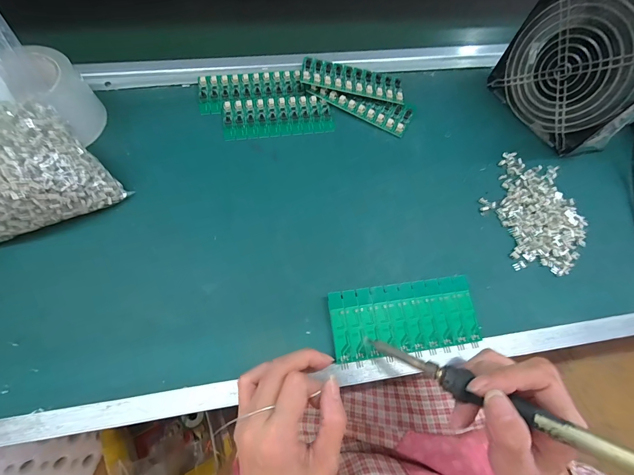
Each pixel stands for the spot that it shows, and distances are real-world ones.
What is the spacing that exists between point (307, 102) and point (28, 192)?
1.009 ft

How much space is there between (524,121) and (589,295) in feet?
0.77

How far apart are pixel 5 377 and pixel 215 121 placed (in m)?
0.32

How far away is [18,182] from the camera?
247mm

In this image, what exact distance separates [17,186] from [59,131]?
6.5 cm

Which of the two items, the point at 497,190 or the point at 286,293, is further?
the point at 497,190

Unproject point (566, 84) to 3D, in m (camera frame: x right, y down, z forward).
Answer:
(0.285, -0.175, 0.330)

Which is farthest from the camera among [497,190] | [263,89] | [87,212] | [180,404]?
[263,89]

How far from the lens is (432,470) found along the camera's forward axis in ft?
1.10

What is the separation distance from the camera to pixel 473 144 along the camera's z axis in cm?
37.5

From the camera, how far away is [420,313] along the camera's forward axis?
27.5 centimetres

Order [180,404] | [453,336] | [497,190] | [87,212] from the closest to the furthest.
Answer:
[180,404] → [453,336] → [87,212] → [497,190]

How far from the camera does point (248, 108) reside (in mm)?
373

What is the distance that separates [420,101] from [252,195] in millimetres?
263

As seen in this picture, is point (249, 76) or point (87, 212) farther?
point (249, 76)

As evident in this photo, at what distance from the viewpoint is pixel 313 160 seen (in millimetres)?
349

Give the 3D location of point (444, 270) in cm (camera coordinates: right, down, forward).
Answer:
(13.5, 3.5, 30.7)

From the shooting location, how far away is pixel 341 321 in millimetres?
268

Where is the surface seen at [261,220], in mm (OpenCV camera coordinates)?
(-59, -18, 310)

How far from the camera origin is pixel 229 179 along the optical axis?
1.093 feet

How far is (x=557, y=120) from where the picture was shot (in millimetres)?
352

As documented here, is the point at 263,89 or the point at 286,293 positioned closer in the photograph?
the point at 286,293

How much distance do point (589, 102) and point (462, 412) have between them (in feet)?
1.17
